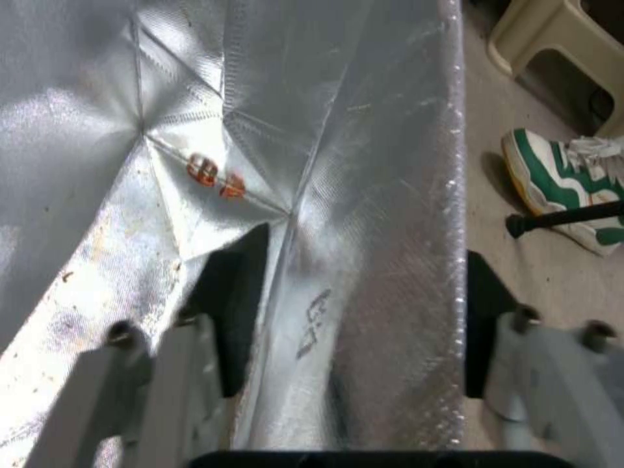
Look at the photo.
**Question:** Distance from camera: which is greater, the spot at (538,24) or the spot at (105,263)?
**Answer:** spot at (538,24)

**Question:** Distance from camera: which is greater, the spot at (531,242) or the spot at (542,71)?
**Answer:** spot at (542,71)

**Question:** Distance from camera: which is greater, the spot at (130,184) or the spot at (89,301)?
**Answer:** spot at (130,184)

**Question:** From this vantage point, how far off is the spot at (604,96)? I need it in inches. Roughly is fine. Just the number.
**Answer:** 29

